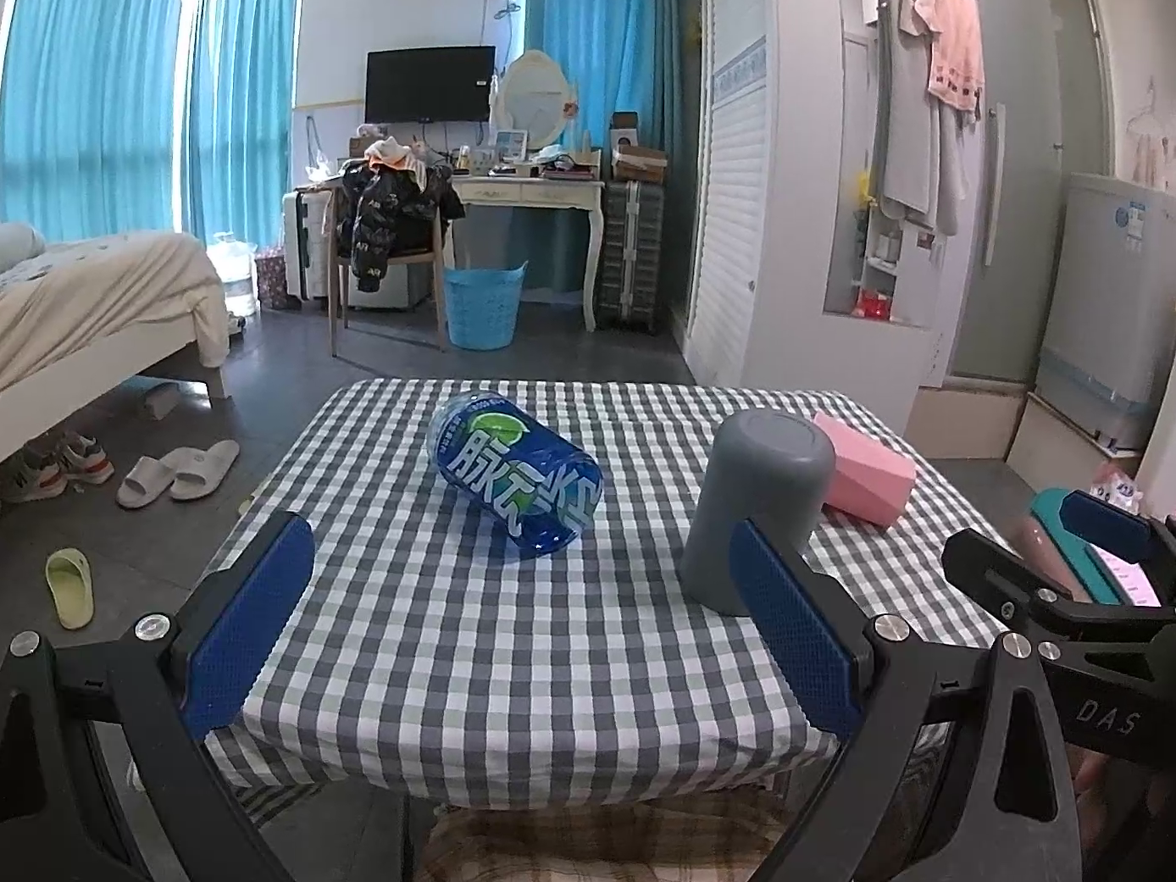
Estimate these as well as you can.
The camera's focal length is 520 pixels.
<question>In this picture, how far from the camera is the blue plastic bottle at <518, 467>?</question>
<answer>29.0 centimeters</answer>
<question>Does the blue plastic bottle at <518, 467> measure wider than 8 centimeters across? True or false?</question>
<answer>false</answer>
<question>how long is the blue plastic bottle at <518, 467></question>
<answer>12.6 centimeters</answer>
